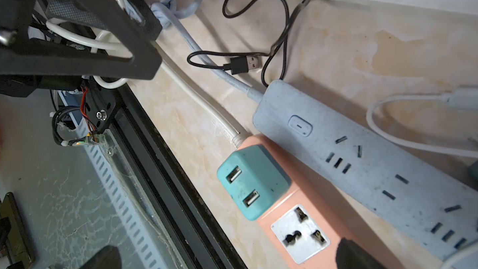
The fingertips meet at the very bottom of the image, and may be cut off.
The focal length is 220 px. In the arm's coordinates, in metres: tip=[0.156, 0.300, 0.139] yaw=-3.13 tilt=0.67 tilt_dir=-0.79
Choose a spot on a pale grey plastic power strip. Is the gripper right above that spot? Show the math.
Pale grey plastic power strip: at (443, 213)
Spot straight below the gripper: (286, 199)
Offset right in the image ≈ 0.096 m
Offset up in the image ≈ 0.004 m
Image right, in the arm's axes = (cos(yaw), sin(yaw)) = (cos(-3.13), sin(-3.13)) = (-1.000, -0.012)
Image up, in the arm's axes = (-sin(yaw), cos(yaw)) = (0.012, -1.000)
Move = offset right * image right + offset up * image up = 0.096 * (-1.000, -0.012) + 0.004 * (0.012, -1.000) = (-0.096, -0.005) m
Goal = tip + move = (0.156, 0.300) + (-0.096, -0.005) = (0.060, 0.295) m
Length of the move = sqrt((-0.096)^2 + (-0.005)^2) = 0.096 m
Lined up (within 0.02 m)? 0.096 >= 0.02, so no
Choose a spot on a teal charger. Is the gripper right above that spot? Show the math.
Teal charger: at (255, 181)
Spot straight below the gripper: (286, 199)
Offset right in the image ≈ -0.009 m
Offset up in the image ≈ 0.020 m
Image right, in the arm's axes = (cos(yaw), sin(yaw)) = (cos(-3.13), sin(-3.13)) = (-1.000, -0.012)
Image up, in the arm's axes = (-sin(yaw), cos(yaw)) = (0.012, -1.000)
Move = offset right * image right + offset up * image up = -0.009 * (-1.000, -0.012) + 0.020 * (0.012, -1.000) = (0.009, -0.020) m
Goal = tip + move = (0.156, 0.300) + (0.009, -0.020) = (0.165, 0.280) m
Length of the move = sqrt(0.009^2 + (-0.020)^2) = 0.022 m
Lined up (within 0.02 m)? 0.022 >= 0.02, so no
